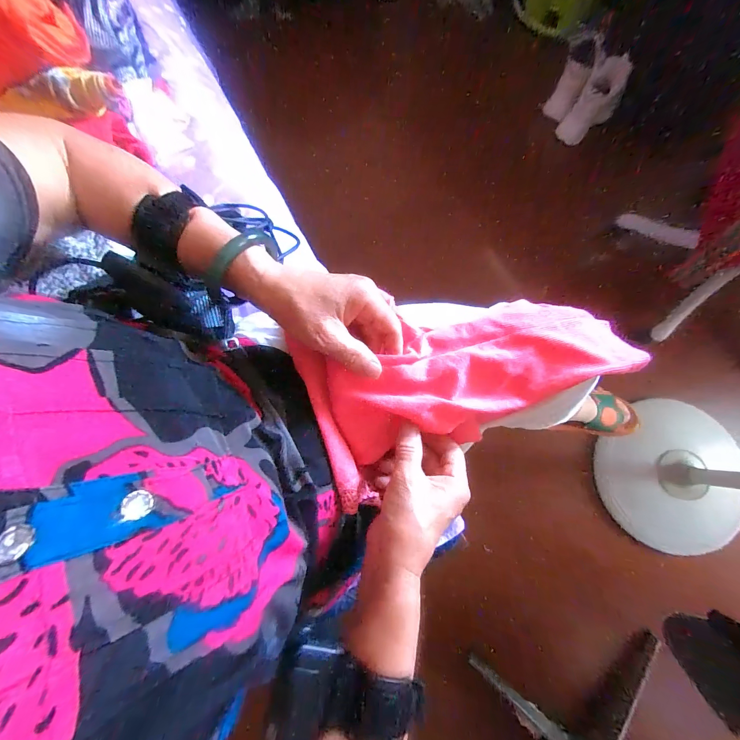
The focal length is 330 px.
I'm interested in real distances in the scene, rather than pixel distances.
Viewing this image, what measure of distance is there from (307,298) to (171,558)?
17.2 centimetres

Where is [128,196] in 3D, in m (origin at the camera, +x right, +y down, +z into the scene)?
(-0.181, -0.129, 0.248)

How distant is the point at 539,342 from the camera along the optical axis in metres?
0.303

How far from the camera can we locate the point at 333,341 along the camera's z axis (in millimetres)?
249

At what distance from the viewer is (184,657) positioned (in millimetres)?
146

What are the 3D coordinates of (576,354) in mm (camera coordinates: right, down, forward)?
(189, -15, 304)

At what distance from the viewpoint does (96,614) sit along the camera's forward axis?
0.409ft

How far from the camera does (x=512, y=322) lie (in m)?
0.313

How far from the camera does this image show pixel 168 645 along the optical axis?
0.465 feet

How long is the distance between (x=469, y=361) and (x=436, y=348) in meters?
0.032

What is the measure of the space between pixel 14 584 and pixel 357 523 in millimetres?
236

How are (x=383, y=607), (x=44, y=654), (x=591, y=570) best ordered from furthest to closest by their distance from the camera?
(x=591, y=570), (x=383, y=607), (x=44, y=654)

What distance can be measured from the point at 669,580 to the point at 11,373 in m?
1.249

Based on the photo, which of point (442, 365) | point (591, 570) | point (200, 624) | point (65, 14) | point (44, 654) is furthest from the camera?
point (591, 570)

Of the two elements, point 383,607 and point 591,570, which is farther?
point 591,570

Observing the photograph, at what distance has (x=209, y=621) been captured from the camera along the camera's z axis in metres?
0.158

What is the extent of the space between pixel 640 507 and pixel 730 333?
0.625 meters

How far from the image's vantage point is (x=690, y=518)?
0.829 metres

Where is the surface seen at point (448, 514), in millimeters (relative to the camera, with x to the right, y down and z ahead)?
(62, 114, 260)

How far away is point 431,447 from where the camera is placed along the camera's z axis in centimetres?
32.1

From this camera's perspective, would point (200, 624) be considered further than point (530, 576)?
No

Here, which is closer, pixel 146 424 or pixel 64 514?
pixel 64 514

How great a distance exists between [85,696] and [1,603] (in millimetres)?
45
